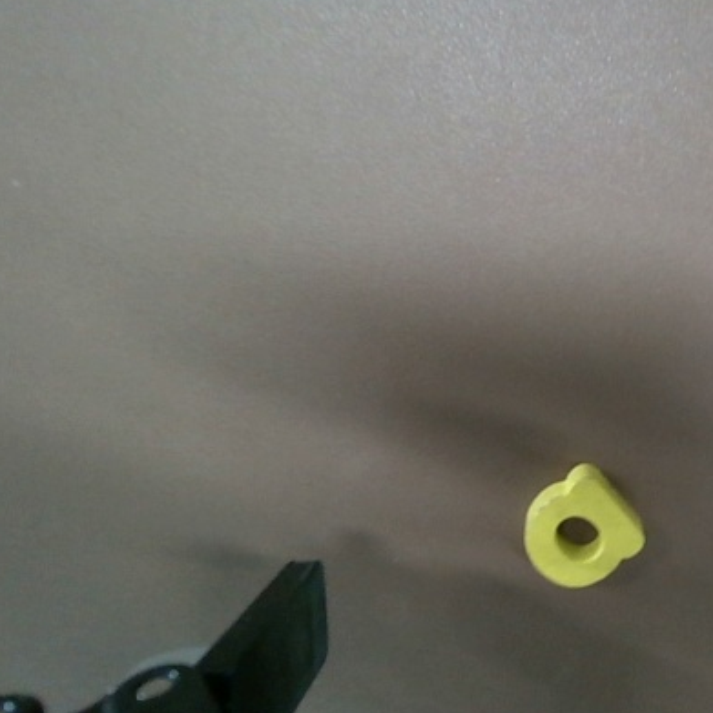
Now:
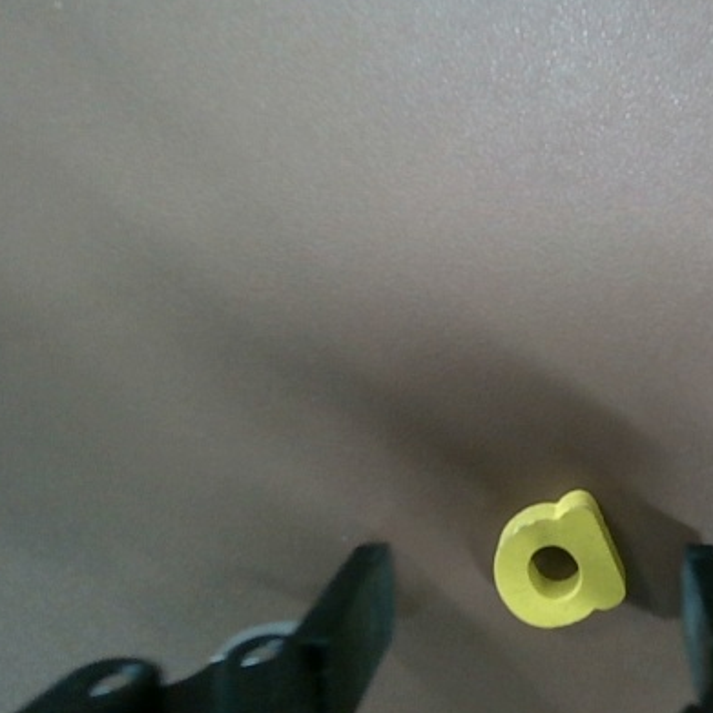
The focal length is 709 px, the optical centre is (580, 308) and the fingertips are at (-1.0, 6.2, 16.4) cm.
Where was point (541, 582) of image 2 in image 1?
[570, 549]
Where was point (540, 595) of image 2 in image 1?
[572, 560]
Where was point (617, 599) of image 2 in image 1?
[638, 546]
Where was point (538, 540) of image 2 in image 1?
[557, 515]
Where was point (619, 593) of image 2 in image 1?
[638, 541]
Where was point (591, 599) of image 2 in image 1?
[616, 552]
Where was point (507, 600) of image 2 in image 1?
[546, 572]
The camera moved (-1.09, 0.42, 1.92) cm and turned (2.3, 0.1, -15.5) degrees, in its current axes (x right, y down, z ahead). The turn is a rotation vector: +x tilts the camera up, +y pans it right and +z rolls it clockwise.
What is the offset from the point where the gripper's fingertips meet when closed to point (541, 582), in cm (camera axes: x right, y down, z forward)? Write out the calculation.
Match in image 1: (570, 549)
Lens distortion: small
Corrected for the turn = (570, 549) rotated by (-2.3, -0.1, 15.5) degrees = (500, 569)
Parallax in x = 500 − 541 = -41 px
Pixels from centre = 500 − 580 = -80 px
Depth = (focal length × move right − pixels from centre × move ahead) ÷ parallax = (709 × (-1.09) − (-80) × 1.92) ÷ (-41) = (-772.81 − (-153.6)) ÷ (-41) = -619.21 ÷ (-41) = 15.1 cm
Right of the camera = (x − centre x) × depth ÷ focal length = (541 − 580) × 15.1 ÷ 709 = -0.8 cm
Down from the camera = (y − centre y) × depth ÷ focal length = (582 − 308) × 15.1 ÷ 709 = 5.8 cm
From the fingertips = (right, down, depth) − fingertips = (-0.8, 5.8, 15.1) − (-1.0, 6.2, 16.4) = (0.2, -0.4, -1.3) cm
Would the fingertips close on that exact spot? yes
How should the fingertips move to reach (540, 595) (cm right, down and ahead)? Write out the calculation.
Match in image 1: (572, 560)
Lens distortion: small
Corrected for the turn = (572, 560) rotated by (-2.3, -0.1, 15.5) degrees = (499, 581)
Parallax in x = 499 − 540 = -41 px
Pixels from centre = 499 − 580 = -81 px
Depth = (focal length × move right − pixels from centre × move ahead) ÷ parallax = (709 × (-1.09) − (-81) × 1.92) ÷ (-41) = (-772.81 − (-155.52)) ÷ (-41) = -617.29 ÷ (-41) = 15.1 cm
Right of the camera = (x − centre x) × depth ÷ focal length = (540 − 580) × 15.1 ÷ 709 = -0.9 cm
Down from the camera = (y − centre y) × depth ÷ focal length = (595 − 308) × 15.1 ÷ 709 = 6.1 cm
From the fingertips = (right, down, depth) − fingertips = (-0.9, 6.1, 15.1) − (-1.0, 6.2, 16.4) = (0.1, -0.1, -1.3) cm
Would the fingertips close on that exact spot? yes
